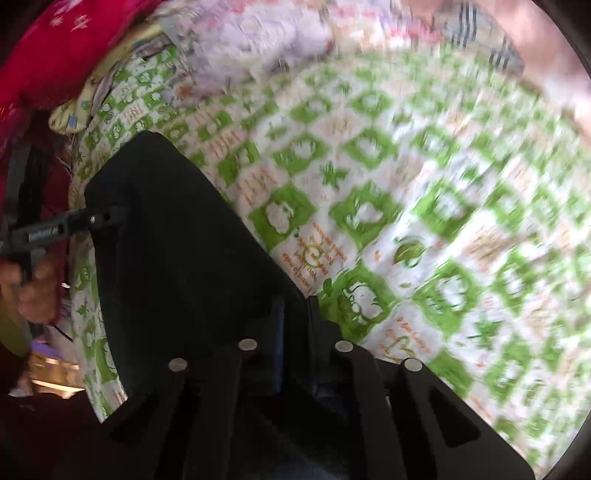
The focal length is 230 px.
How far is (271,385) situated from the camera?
0.065 meters

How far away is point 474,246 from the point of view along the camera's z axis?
0.119m

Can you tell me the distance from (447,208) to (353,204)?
0.071 metres

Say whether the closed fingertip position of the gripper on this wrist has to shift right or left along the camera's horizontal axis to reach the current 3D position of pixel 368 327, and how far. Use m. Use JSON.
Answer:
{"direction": "right", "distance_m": 0.042}

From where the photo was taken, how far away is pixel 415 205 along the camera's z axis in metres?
0.142

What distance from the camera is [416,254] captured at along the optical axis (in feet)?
0.428

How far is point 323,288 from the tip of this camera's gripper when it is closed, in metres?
0.020

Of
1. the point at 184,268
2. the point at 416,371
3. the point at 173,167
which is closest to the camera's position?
the point at 416,371

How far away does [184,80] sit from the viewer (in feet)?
0.886

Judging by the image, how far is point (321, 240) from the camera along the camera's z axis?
14.8 centimetres

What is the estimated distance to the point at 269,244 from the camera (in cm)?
15.4

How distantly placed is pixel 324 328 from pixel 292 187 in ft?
0.370

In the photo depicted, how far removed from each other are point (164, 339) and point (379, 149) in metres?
0.213

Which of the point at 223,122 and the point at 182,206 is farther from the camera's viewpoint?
the point at 223,122

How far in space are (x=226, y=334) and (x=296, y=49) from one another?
1.192 feet

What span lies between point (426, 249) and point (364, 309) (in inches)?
2.27

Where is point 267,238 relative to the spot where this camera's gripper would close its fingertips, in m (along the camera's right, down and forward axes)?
(-0.018, -0.040, 0.028)

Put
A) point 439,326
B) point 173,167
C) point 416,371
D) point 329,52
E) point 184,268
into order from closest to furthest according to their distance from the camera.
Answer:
1. point 416,371
2. point 439,326
3. point 184,268
4. point 173,167
5. point 329,52

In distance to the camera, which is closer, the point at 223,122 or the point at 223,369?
the point at 223,369

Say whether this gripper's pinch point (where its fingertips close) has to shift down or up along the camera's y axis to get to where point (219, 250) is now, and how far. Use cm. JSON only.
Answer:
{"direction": "up", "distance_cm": 3.2}

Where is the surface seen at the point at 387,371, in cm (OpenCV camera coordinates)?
(3.5, 4.7, 6.9)

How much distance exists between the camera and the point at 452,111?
0.158 meters

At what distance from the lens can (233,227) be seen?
14.8cm

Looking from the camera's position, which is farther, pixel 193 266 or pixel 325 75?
pixel 325 75

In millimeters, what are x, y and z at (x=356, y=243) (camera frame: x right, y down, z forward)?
(41, 0, 142)

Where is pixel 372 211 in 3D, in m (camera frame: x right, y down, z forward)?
(0.055, -0.023, 0.149)

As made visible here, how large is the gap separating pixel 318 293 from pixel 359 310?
2.7cm
